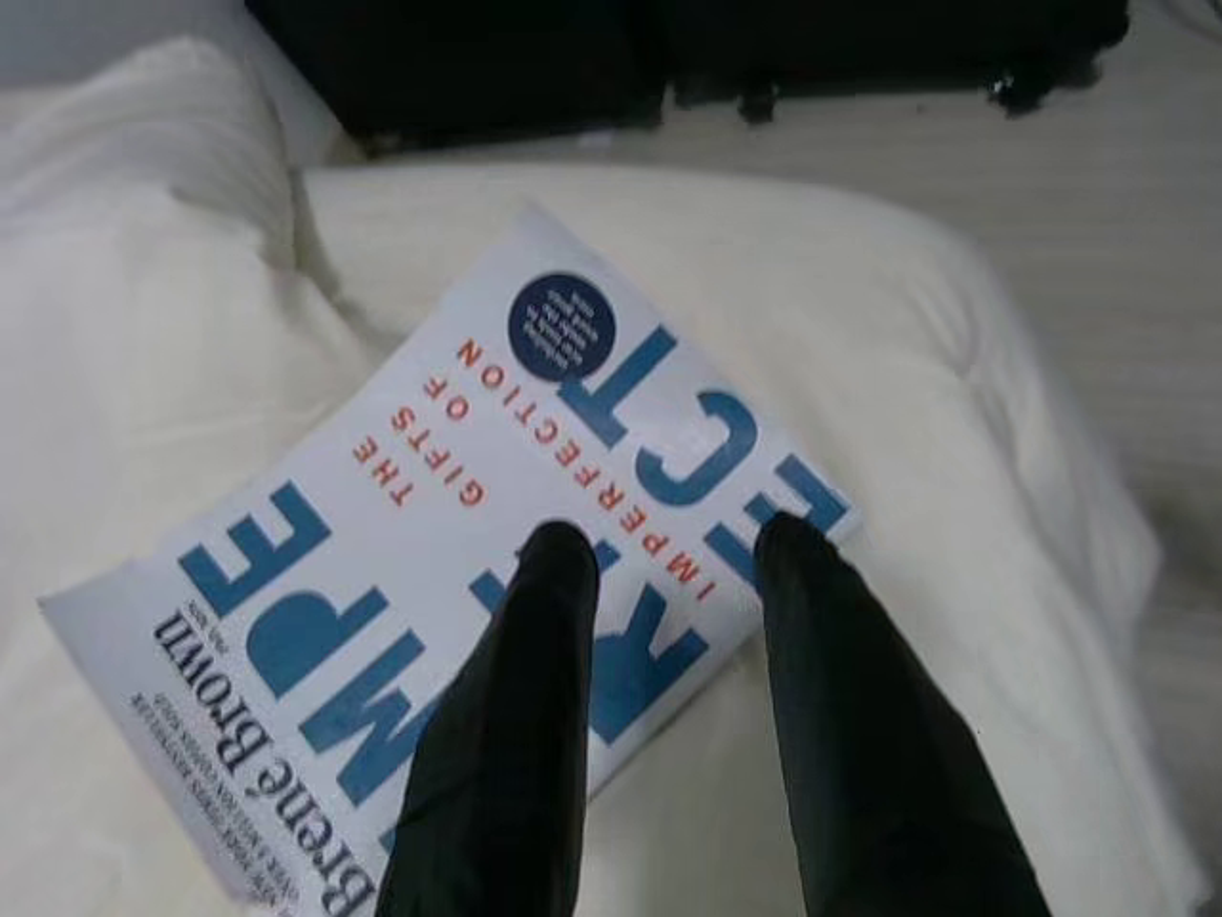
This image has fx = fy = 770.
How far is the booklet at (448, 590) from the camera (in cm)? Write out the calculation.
Real span ≈ 19.2 cm
Edges: (176, 809), (717, 376)
Apparent span = √((717 − 176)² + (809 − 376)²) = 693 px
Depth = focal length × real span / apparent span = 770 × 19.2 / 693 = 21.3 cm
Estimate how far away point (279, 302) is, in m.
0.26
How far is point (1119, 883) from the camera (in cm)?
19.6
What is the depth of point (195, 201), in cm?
27.3
